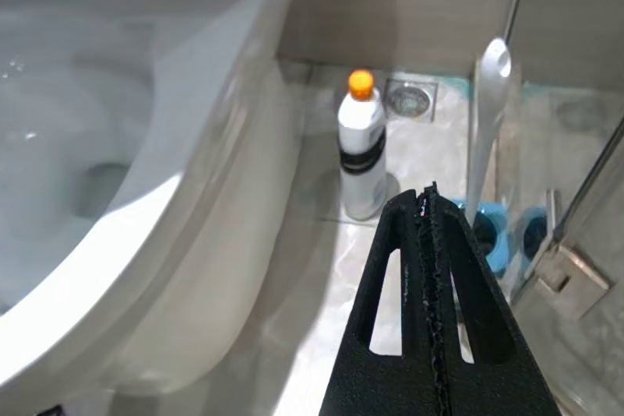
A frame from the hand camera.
<question>For my lab report, what is the width of the bottle?
a) 0.321 m b) 0.147 m c) 0.067 m d) 0.705 m</question>
<answer>c) 0.067 m</answer>
<question>the depth at the bottle?
a) 0.642 m b) 0.414 m c) 0.996 m</question>
<answer>a) 0.642 m</answer>
